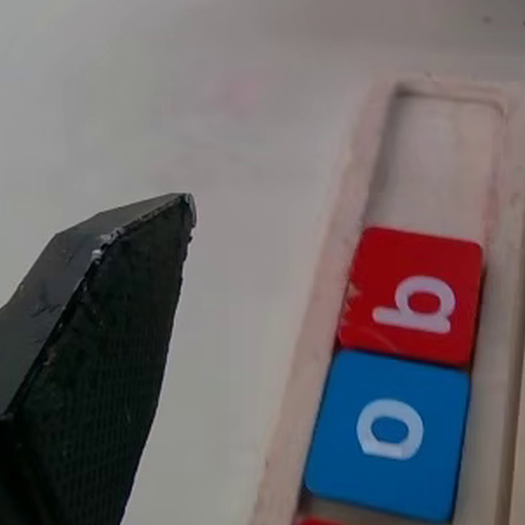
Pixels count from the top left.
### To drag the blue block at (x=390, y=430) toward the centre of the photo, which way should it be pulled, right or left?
left

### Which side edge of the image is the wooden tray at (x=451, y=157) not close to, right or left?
left

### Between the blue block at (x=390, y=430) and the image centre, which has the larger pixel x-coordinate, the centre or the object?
the object

